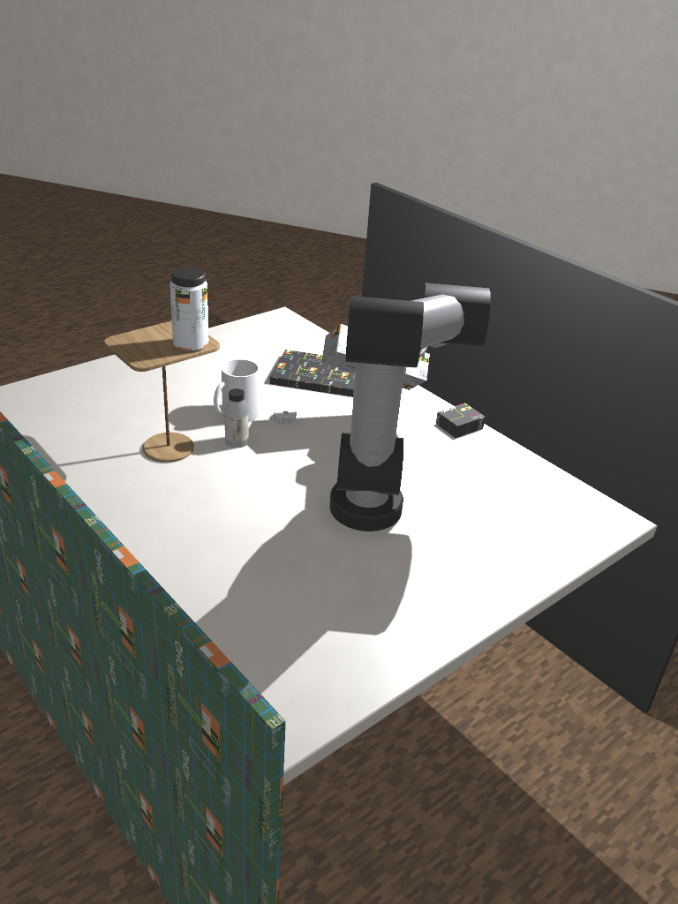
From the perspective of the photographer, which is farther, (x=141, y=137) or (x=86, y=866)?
(x=141, y=137)

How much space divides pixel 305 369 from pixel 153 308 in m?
2.203

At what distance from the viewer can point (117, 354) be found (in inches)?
59.75

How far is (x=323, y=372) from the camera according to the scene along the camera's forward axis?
195.9 centimetres

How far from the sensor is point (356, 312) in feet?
4.147

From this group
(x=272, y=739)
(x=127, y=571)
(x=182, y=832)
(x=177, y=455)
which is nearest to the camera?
(x=272, y=739)

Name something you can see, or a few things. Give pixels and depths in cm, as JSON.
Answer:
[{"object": "jar", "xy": [189, 308], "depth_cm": 148.8}, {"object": "bottle", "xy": [236, 419], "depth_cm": 167.6}]

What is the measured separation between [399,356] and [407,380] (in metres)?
0.472

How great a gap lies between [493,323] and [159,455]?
0.932 m

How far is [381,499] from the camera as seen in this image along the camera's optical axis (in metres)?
1.519

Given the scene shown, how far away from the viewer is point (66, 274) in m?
4.224

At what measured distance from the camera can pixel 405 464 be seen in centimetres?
170.1

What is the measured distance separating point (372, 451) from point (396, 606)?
10.28 inches

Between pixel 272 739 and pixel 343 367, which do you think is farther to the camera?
pixel 343 367

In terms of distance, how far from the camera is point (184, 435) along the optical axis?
5.657ft

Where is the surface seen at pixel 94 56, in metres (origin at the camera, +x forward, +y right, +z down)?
(4.897, -1.413, -2.278)

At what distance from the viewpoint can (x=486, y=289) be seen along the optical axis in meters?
1.455

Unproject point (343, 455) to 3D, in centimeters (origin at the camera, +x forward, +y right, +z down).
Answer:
(146.4, 0.8, 0.5)
